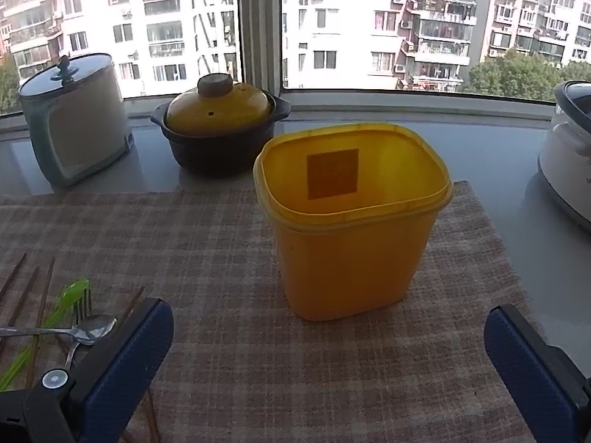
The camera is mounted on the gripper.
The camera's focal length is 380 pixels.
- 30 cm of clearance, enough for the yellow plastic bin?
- yes
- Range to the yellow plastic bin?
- 24.3 cm
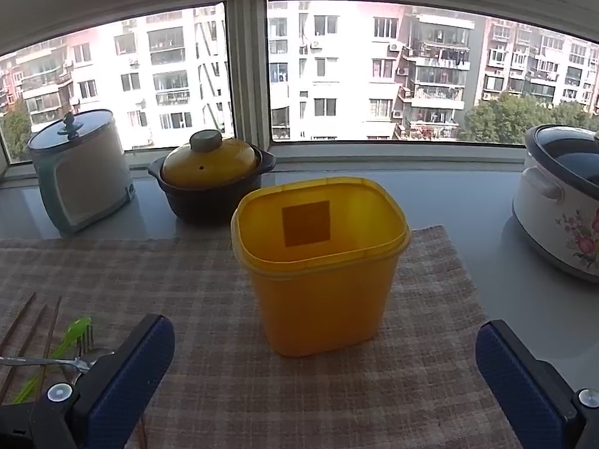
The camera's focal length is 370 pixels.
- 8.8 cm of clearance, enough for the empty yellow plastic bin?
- no
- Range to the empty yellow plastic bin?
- 26.4 cm
